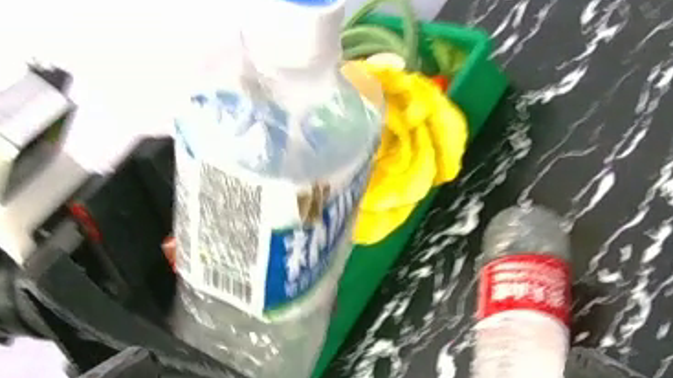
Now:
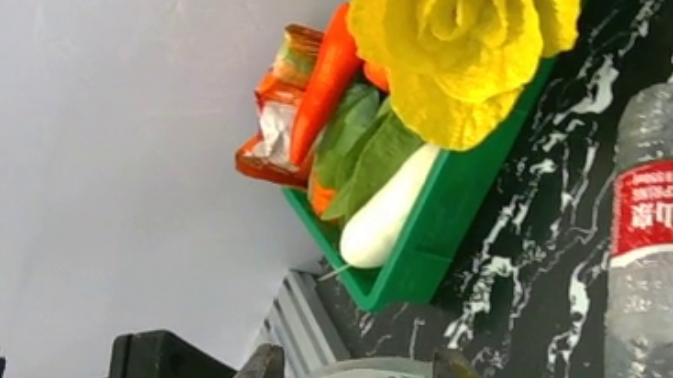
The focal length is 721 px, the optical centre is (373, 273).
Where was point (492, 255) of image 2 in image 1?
[376, 340]
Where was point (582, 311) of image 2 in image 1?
[448, 377]
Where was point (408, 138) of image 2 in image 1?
hidden
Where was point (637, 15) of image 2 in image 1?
[495, 170]
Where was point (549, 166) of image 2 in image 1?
[425, 272]
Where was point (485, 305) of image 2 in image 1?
out of view
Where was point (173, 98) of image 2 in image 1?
hidden
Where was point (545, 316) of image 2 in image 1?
out of view
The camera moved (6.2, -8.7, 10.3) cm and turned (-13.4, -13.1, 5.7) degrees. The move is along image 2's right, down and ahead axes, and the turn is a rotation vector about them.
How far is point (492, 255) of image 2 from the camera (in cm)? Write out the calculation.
In image 1: (376, 340)
Lens distortion: small
Without the rotation = (376, 340) rotated by (13.4, 13.1, -5.7) degrees = (543, 160)
Disparity in y = 160 - 255 = -95 px
Pixels from centre = 160 - 273 = -113 px
Depth = (focal length × move down - pixels from centre × move ahead) / disparity = (721 × (-8.7) - (-113) × 10.3) / (-95) = (-6272.7 - (-1163.9)) / (-95) = -5108.8 / (-95) = 53.8 cm
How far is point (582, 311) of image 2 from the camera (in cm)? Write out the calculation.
In image 1: (448, 377)
Lens distortion: small
Without the rotation = (448, 377) rotated by (13.4, 13.1, -5.7) degrees = (623, 191)
Disparity in y = 191 - 311 = -120 px
Pixels from centre = 191 - 273 = -82 px
Depth = (focal length × move down - pixels from centre × move ahead) / disparity = (721 × (-8.7) - (-82) × 10.3) / (-120) = (-6272.7 - (-844.6)) / (-120) = -5428.1 / (-120) = 45.2 cm
